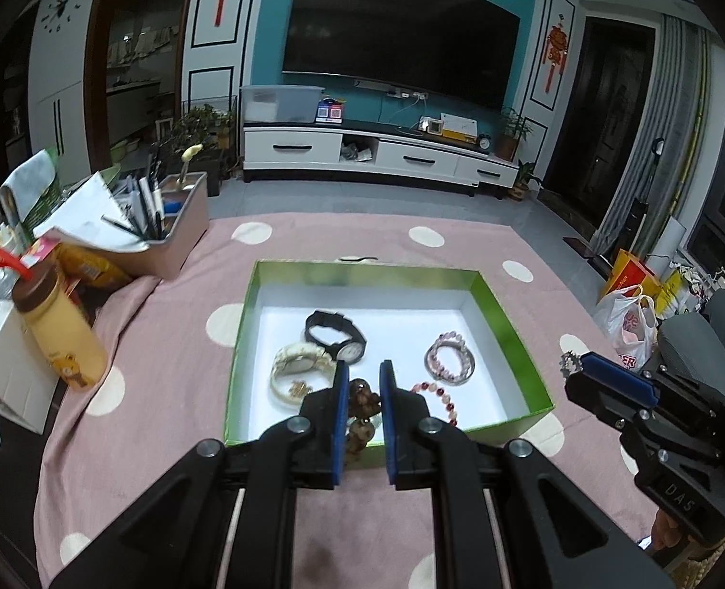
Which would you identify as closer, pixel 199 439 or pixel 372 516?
pixel 372 516

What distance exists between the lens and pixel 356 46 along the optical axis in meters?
1.409

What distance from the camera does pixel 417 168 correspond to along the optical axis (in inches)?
73.17

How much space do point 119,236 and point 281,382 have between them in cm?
27.5

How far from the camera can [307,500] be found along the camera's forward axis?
0.649 feet

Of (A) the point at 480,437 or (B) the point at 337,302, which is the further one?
(B) the point at 337,302

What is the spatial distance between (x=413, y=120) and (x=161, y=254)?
6.884ft

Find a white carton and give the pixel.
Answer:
[8,368]

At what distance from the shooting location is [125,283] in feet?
1.049

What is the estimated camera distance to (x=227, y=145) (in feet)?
5.131

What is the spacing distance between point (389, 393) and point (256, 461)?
1.99 inches

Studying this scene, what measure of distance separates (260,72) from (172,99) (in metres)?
2.025

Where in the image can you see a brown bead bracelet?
(362, 412)

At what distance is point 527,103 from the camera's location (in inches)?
72.38

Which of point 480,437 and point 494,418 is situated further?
point 494,418

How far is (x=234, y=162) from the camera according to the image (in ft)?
5.404

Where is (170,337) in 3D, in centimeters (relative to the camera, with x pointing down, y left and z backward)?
(5.1, 22.6, -29.2)

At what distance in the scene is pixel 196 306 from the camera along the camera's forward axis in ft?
1.098

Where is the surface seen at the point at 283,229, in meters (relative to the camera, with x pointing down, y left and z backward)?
(-0.114, 0.138, -0.494)

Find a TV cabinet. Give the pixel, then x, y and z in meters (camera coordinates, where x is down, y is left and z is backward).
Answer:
(377, 153), at (-0.905, -0.094, -1.738)

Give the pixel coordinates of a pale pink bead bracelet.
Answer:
[451,359]

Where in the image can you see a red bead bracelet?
[438, 392]

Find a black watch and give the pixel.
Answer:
[336, 333]
